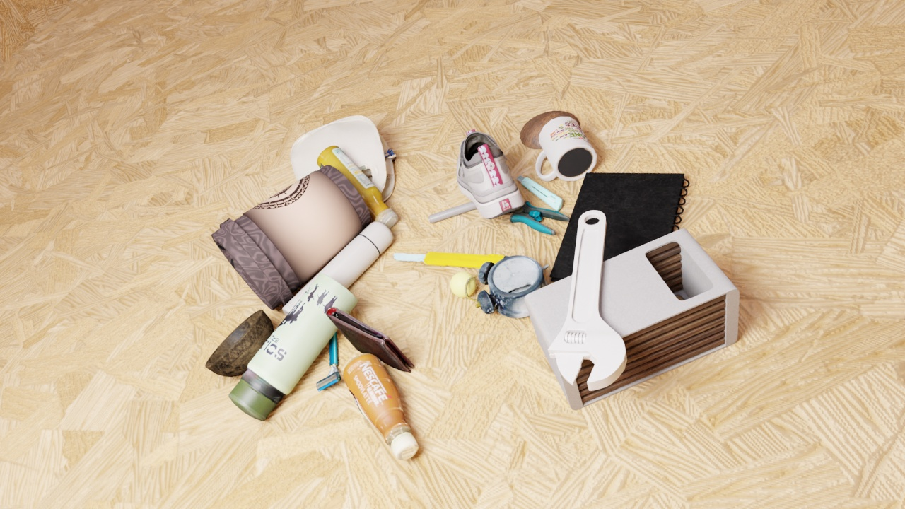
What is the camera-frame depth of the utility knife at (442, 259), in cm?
106.7
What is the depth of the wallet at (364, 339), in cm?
94.7
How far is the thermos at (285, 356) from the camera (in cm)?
98.7
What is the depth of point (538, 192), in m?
1.107
